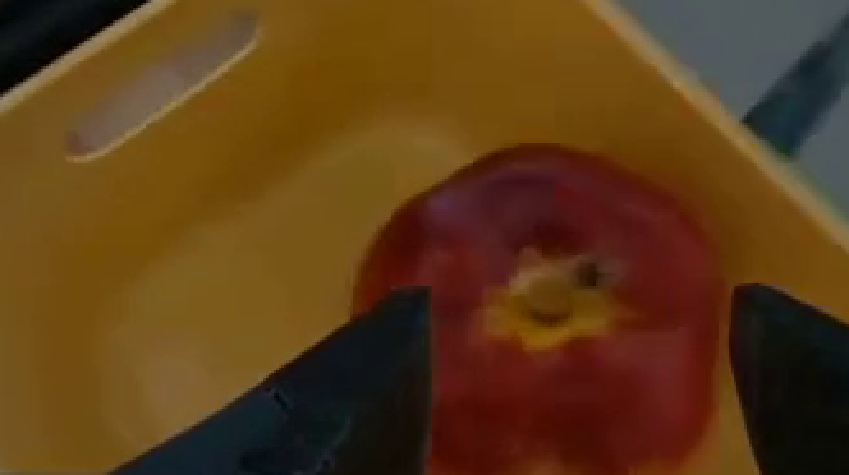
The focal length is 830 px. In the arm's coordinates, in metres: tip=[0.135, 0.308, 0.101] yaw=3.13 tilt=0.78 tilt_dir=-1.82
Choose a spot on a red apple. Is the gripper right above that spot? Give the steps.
Red apple: pixel (545, 356)
Where the gripper would land: (537, 368)
Gap right in the image ≈ 0.001 m
Gap up in the image ≈ 0.002 m
Image right, in the arm's axes = (cos(yaw), sin(yaw)) = (cos(3.13), sin(3.13)) = (-1.000, 0.012)
Image up, in the arm's axes = (-sin(yaw), cos(yaw)) = (-0.012, -1.000)
Move = gap right × image right + gap up × image up = 0.001 × (-1.000, 0.012) + 0.002 × (-0.012, -1.000) = (-0.001, -0.002) m
Goal = tip + move = (0.135, 0.308) + (-0.001, -0.002) = (0.134, 0.306) m
Length of the move = √((-0.001)² + (-0.002)²) = 0.002 m
Lined up (within 0.02 m)? 0.002 < 0.02, so yes
